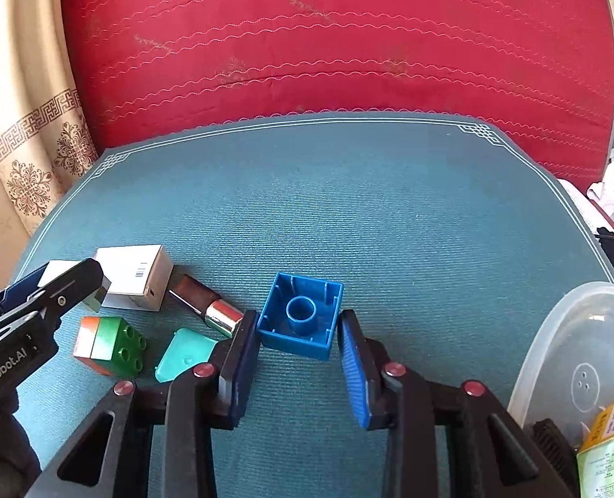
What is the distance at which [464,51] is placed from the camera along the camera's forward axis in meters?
0.379

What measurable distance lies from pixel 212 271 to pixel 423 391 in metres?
0.172

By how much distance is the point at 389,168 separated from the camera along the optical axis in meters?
0.281

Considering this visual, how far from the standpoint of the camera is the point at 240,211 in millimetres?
247

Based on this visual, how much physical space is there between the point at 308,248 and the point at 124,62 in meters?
0.567

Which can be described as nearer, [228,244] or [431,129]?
[228,244]

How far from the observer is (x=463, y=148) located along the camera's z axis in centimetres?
31.4

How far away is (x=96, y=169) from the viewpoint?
1.259 ft

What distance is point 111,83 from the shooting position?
1.302 ft

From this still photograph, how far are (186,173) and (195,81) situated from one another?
0.870ft

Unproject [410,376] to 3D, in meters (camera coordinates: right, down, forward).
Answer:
(0.031, 0.038, 0.072)

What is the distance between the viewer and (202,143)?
0.376 meters

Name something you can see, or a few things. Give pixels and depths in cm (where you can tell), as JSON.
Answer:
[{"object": "blue block", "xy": [301, 322], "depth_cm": 10.7}, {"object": "teal mat", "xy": [393, 220], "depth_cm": 22.3}, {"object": "clear tub", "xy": [571, 344]}]

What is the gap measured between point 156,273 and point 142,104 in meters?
0.479

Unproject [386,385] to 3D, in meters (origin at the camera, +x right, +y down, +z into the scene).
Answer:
(0.024, 0.040, 0.072)

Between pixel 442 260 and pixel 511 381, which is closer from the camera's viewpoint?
pixel 511 381

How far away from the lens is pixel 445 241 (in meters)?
0.202
